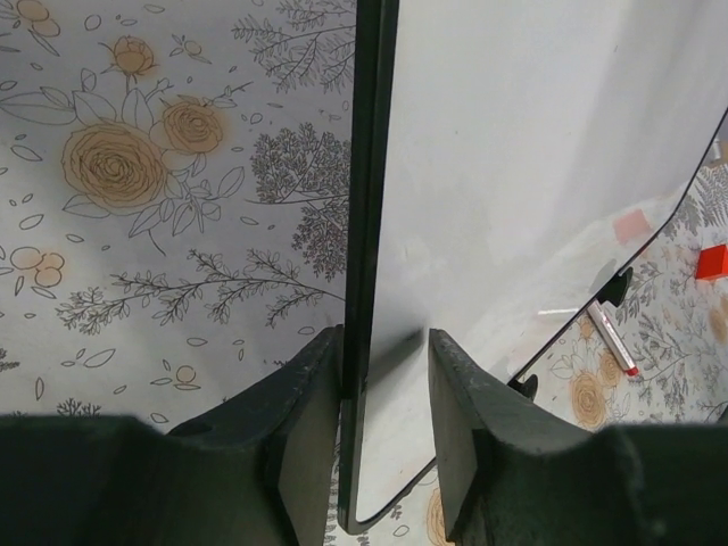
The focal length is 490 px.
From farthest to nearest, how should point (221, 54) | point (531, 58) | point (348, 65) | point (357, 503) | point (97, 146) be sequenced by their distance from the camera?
1. point (348, 65)
2. point (221, 54)
3. point (97, 146)
4. point (357, 503)
5. point (531, 58)

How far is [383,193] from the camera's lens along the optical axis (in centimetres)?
10.6

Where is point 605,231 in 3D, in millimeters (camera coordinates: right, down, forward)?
(144, -25, 282)

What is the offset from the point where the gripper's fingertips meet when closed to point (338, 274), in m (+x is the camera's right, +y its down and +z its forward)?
(-0.019, -0.019, 0.108)

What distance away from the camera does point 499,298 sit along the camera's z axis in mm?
193

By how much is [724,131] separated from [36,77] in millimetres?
775

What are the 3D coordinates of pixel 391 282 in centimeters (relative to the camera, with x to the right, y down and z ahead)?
(0.7, 0.3, 12.5)

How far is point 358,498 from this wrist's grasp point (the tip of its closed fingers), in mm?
77

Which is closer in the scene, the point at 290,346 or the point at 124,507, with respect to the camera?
the point at 124,507

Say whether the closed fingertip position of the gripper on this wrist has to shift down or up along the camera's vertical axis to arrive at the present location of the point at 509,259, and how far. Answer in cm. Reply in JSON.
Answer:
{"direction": "up", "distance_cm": 2.5}

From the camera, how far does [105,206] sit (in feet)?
0.674

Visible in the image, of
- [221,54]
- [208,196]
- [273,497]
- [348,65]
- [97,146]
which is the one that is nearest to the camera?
[273,497]

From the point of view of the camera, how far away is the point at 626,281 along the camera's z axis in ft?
1.162

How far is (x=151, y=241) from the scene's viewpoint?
8.34 inches

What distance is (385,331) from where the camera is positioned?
5.29 inches

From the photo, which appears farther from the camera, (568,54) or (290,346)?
(290,346)

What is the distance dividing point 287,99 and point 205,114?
0.159 feet

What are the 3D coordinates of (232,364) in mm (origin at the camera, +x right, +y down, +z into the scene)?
(-57, 40, 216)

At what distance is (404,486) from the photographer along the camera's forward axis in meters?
0.216

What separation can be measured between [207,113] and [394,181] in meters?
0.168

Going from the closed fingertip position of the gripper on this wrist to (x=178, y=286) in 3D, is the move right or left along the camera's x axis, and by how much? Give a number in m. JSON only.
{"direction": "left", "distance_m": 0.085}

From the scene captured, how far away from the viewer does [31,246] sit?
18.8 centimetres

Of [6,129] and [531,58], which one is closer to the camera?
[531,58]

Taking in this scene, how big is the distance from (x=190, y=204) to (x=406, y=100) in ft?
0.505

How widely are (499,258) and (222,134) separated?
0.150 m

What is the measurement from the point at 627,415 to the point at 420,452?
0.784 ft

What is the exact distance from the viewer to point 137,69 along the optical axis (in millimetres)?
228
